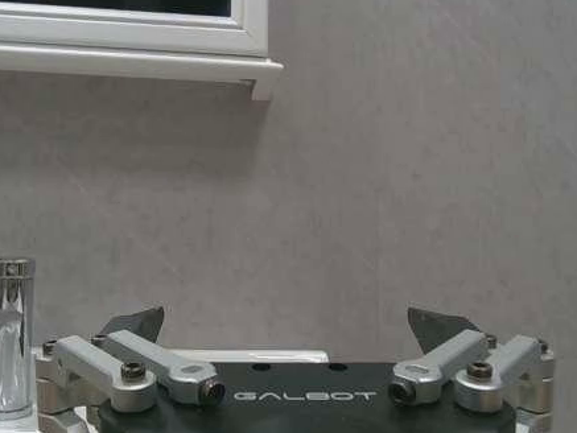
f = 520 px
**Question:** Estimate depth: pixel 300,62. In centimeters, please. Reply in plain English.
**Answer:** I'd say 76.1 centimetres.

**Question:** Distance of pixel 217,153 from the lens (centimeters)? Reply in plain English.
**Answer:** It's roughly 73.1 centimetres from the lens.

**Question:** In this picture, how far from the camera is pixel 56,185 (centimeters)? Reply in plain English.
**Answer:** 69.3 centimetres from the camera.

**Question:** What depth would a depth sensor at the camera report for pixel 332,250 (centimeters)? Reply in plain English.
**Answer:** Roughly 74.7 centimetres.

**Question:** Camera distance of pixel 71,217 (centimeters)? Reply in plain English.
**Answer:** 69.3 centimetres.

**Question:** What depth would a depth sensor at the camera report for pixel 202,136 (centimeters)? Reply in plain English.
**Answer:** It's roughly 73.0 centimetres from the lens.

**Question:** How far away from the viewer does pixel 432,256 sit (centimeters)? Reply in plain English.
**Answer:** That's 76.9 centimetres.

